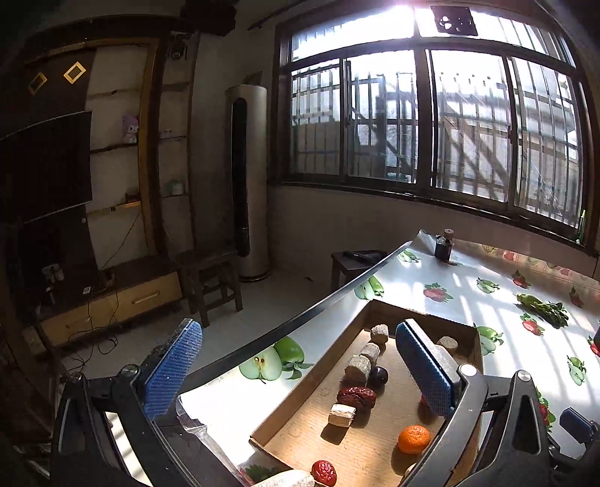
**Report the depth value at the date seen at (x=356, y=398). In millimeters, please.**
Estimated at 208mm.

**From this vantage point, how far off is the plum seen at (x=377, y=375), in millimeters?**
Approximately 240mm.

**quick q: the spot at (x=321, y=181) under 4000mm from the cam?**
yes

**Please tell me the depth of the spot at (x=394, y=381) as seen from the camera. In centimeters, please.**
Somewhere near 24.6cm.

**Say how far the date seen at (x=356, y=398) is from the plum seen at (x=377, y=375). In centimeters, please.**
I get 4.7cm.

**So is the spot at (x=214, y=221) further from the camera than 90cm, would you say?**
yes

